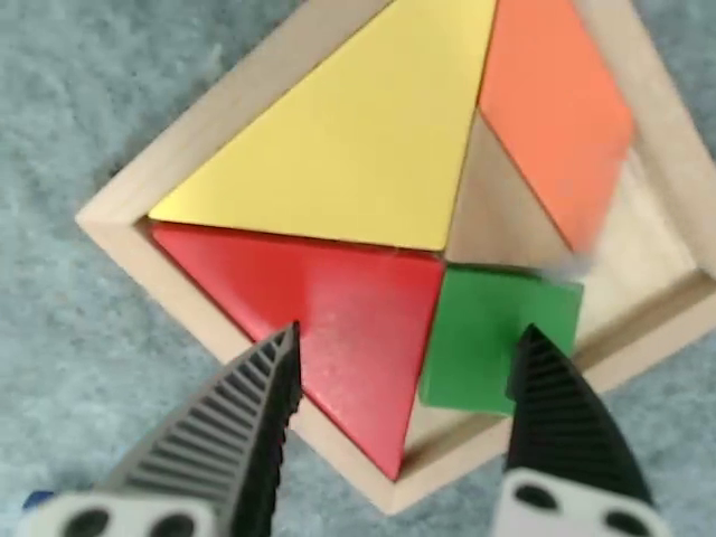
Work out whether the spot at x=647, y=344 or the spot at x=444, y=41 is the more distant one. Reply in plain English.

Looks like the spot at x=647, y=344.

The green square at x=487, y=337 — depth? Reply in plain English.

Depth: 0.12 metres.

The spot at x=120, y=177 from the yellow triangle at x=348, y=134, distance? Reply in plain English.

Around 0.05 metres.

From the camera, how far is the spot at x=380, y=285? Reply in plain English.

The depth is 0.11 metres.

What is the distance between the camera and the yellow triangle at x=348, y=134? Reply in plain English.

0.10 metres from the camera.

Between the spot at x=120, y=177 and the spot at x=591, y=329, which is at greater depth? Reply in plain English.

The spot at x=591, y=329 lies farther out.

